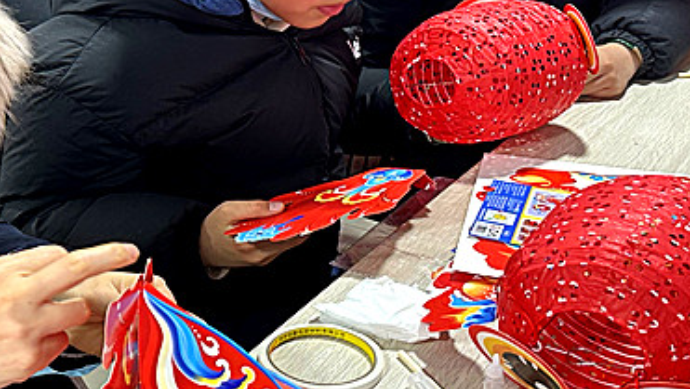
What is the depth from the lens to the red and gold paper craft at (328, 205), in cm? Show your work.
Edges: (227, 233), (428, 177)
Real span parallel to the image plane ≈ 21.1 cm
Apparent span = √((428 - 227)² + (233 - 177)²) = 209 px
Focal length ≈ 1120 px
Depth = focal length × real span / apparent span = 1120 × 21.1 / 209 = 113.1 cm
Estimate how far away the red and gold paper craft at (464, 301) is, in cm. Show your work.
Edges: (423, 303), (496, 303)
Real span parallel to the image plane ≈ 7.0 cm
Apparent span = 496 - 423 = 73 px
Depth = focal length × real span / apparent span = 1120 × 7.0 / 73 = 107.4 cm
